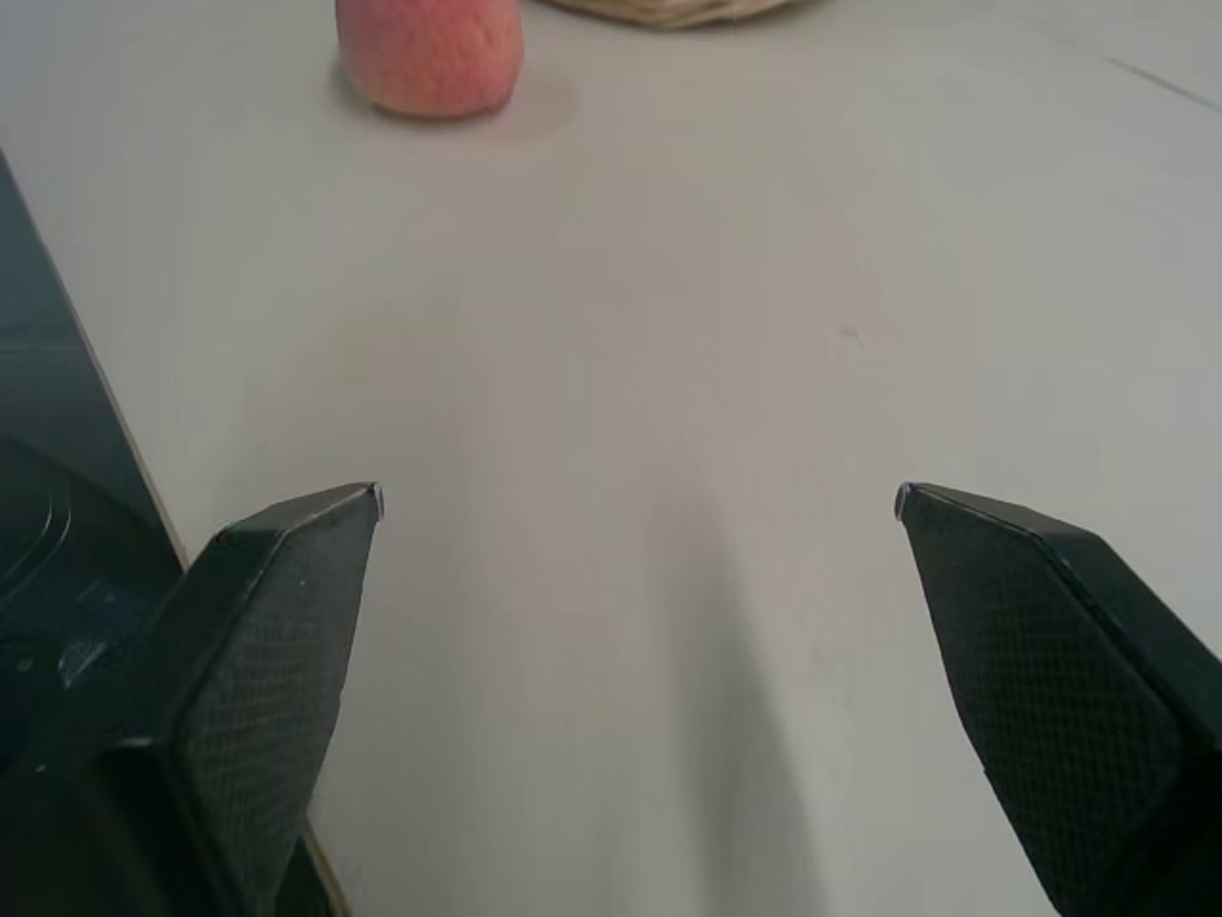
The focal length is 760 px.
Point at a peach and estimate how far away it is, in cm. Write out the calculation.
Location: (430, 58)
Endpoints: (342, 59), (522, 59)
Size in pixels = 522 - 342 = 180 px
Real size ≈ 5.9 cm
Distance from the camera = focal length * real size / size in pixels = 760 * 5.9 / 180 = 24.9 cm
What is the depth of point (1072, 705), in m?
0.07
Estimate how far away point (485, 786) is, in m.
0.13
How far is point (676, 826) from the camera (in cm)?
13.2
